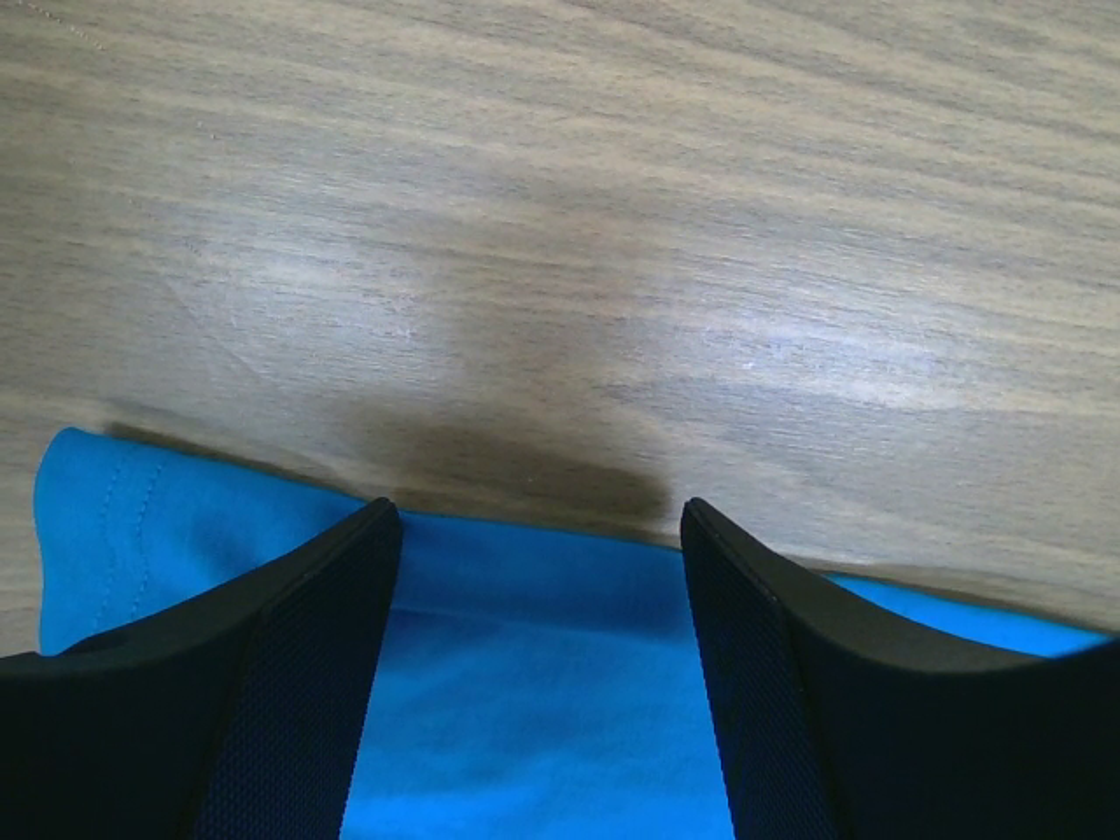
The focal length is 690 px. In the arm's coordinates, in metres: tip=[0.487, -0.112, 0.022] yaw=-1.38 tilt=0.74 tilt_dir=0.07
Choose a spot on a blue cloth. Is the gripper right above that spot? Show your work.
Blue cloth: pixel (538, 707)
Spot straight below the gripper: (535, 495)
Offset right in the picture ~ 0.000 m
Offset up in the picture ~ -0.052 m
Picture right, in the arm's axes = (cos(yaw), sin(yaw)) = (cos(-1.38), sin(-1.38)) = (0.190, -0.982)
Picture up, in the arm's axes = (-sin(yaw), cos(yaw)) = (0.982, 0.190)
Move = offset right * picture right + offset up * picture up = 0.000 * (0.190, -0.982) + (-0.052) * (0.982, 0.190) = (-0.051, -0.010) m
New position = tip + move = (0.487, -0.112) + (-0.051, -0.010) = (0.436, -0.122) m
Distance to move = sqrt((-0.051)**2 + (-0.010)**2) = 0.052 m
Lined up (within 0.02 m)? 0.052 >= 0.02, so no
